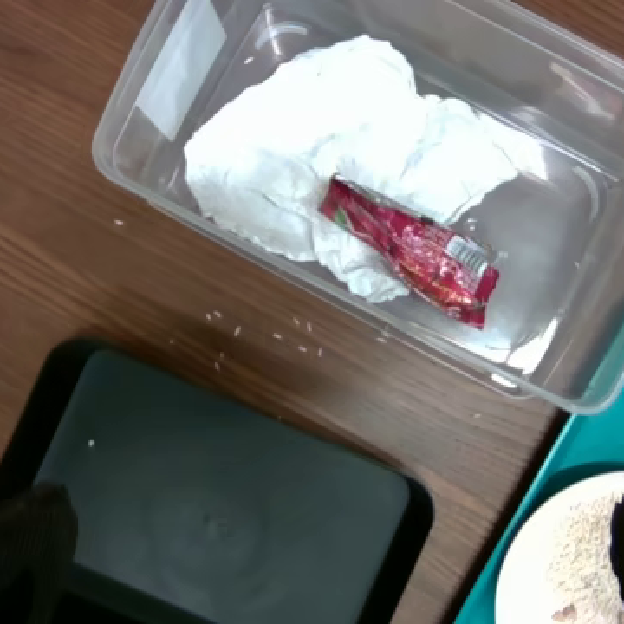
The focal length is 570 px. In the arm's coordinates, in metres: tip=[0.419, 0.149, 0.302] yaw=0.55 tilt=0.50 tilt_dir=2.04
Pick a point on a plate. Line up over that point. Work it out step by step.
Plate: pixel (524, 578)
Where the gripper would land: (327, 380)
Gap right in the image ≈ 0.138 m
Gap up in the image ≈ -0.136 m
Image right, in the arm's axes = (cos(yaw), sin(yaw)) = (cos(0.55), sin(0.55)) = (0.853, 0.523)
Image up, in the arm's axes = (-sin(yaw), cos(yaw)) = (-0.523, 0.853)
Move = gap right * image right + gap up * image up = 0.138 * (0.853, 0.523) + (-0.136) * (-0.523, 0.853) = (0.189, -0.044) m
Goal = tip + move = (0.419, 0.149) + (0.189, -0.044) = (0.608, 0.105) m
Length of the move = sqrt(0.189^2 + (-0.044)^2) = 0.194 m
Already lined up (within 0.02 m)? 0.194 >= 0.02, so no
